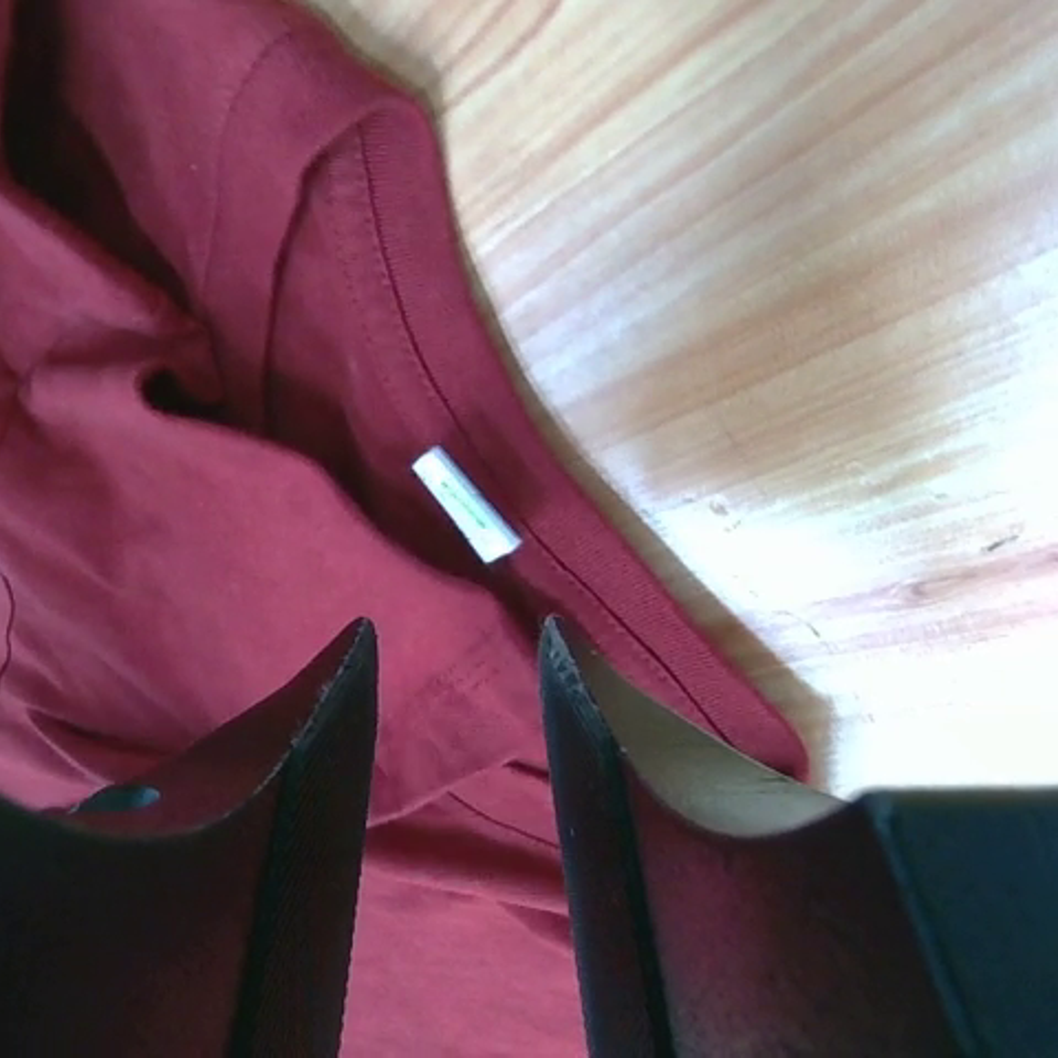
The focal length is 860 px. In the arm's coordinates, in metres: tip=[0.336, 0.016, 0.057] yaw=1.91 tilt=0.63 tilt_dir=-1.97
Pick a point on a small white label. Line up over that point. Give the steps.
Small white label: at (483, 527)
Going straight down, the gripper lands at: (544, 554)
Offset right in the picture ~ -0.010 m
Offset up in the picture ~ 0.007 m
Picture right, in the arm's axes = (cos(yaw), sin(yaw)) = (cos(1.91), sin(1.91)) = (-0.333, 0.943)
Picture up, in the arm's axes = (-sin(yaw), cos(yaw)) = (-0.943, -0.333)
Move = offset right * picture right + offset up * picture up = -0.010 * (-0.333, 0.943) + 0.007 * (-0.943, -0.333) = (-0.003, -0.012) m
Goal = tip + move = (0.336, 0.016) + (-0.003, -0.012) = (0.333, 0.004) m
Length of the move = sqrt((-0.003)**2 + (-0.012)**2) = 0.012 m
Lined up already (within 0.02 m)? 0.012 < 0.02, so yes
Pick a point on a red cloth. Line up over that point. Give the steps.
Red cloth: at (95, 483)
Going straight down, the gripper lands at: (544, 554)
Offset right in the picture ~ -0.129 m
Offset up in the picture ~ -0.008 m, ignoring height (the point only appears above the landing spot because of the viewpoint)
Picture right, in the arm's axes = (cos(yaw), sin(yaw)) = (cos(1.91), sin(1.91)) = (-0.333, 0.943)
Picture up, in the arm's axes = (-sin(yaw), cos(yaw)) = (-0.943, -0.333)
Move = offset right * picture right + offset up * picture up = -0.129 * (-0.333, 0.943) + (-0.008) * (-0.943, -0.333) = (0.051, -0.119) m
Goal = tip + move = (0.336, 0.016) + (0.051, -0.119) = (0.387, -0.103) m
Length of the move = sqrt(0.051**2 + (-0.119)**2) = 0.129 m
Lined up already (within 0.02 m)? 0.129 >= 0.02, so no
